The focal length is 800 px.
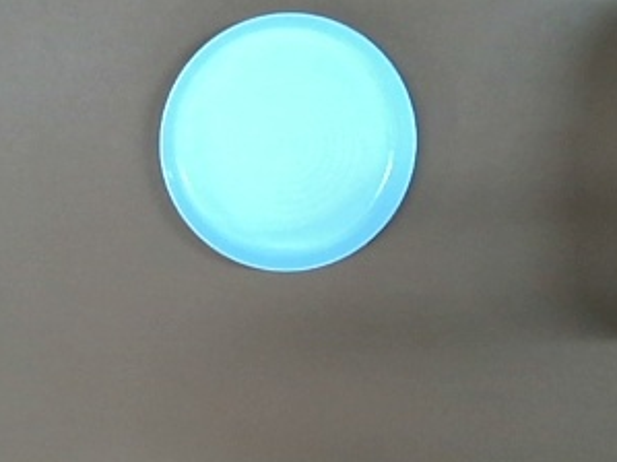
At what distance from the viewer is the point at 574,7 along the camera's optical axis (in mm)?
609

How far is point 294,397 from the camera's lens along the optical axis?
0.628 meters

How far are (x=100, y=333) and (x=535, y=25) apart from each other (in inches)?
15.60

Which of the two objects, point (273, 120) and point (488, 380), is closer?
point (273, 120)

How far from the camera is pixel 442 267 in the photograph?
626mm

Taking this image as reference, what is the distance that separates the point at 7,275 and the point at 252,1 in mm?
274

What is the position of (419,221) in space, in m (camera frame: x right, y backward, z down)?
(0.083, -0.619, -0.007)

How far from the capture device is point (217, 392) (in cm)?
62.0

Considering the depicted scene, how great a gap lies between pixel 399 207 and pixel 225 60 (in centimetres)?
16.9

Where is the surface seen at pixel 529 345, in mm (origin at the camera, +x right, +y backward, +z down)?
(170, -644, 90)

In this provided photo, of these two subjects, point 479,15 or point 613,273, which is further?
point 613,273

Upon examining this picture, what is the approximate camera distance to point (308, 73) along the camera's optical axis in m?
0.590

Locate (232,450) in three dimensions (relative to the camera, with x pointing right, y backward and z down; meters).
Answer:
(-0.061, -0.629, 0.175)

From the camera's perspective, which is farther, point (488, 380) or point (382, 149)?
point (488, 380)

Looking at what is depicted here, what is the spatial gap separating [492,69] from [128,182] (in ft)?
0.920

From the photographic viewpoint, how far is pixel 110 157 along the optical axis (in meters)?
0.585

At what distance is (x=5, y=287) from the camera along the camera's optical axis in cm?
58.9

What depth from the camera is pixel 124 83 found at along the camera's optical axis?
1.897ft

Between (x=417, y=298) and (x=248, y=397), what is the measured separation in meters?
0.152

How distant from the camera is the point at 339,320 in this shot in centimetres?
62.3

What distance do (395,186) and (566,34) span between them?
0.548 ft
